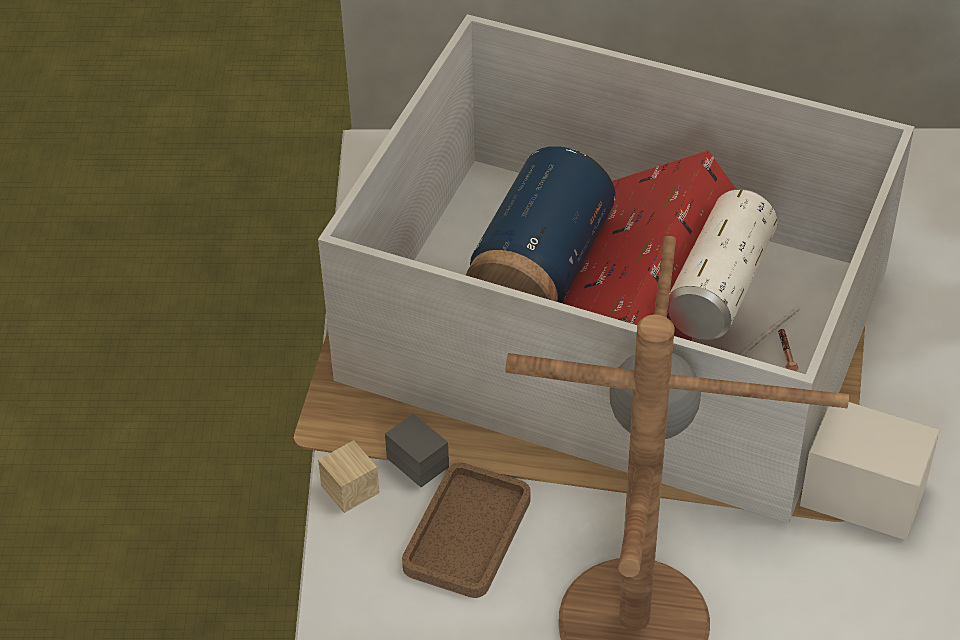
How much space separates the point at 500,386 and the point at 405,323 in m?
0.092

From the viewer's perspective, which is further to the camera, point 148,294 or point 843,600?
point 148,294

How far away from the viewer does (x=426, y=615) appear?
1492mm

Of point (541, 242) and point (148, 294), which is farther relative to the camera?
point (148, 294)

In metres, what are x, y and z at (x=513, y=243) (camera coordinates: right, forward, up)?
(0.026, 1.521, 0.060)

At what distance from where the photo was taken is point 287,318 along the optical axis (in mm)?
2962

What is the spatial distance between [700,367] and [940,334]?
0.324 metres

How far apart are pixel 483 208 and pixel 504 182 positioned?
3.9cm

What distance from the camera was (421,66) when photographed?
6.598 ft

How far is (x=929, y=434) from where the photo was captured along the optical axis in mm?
1510

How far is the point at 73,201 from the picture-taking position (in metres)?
3.144

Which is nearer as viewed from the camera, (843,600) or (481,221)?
(843,600)

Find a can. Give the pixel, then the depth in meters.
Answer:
(722, 264), 1.501 meters

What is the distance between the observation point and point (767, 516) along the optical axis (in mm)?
1546

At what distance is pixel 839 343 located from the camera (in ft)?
4.988

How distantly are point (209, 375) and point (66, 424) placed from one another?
220mm

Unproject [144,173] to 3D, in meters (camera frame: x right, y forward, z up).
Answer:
(-0.549, 3.186, 0.240)

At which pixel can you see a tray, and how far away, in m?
(466, 530), 1.542 m

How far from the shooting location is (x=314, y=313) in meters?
2.968
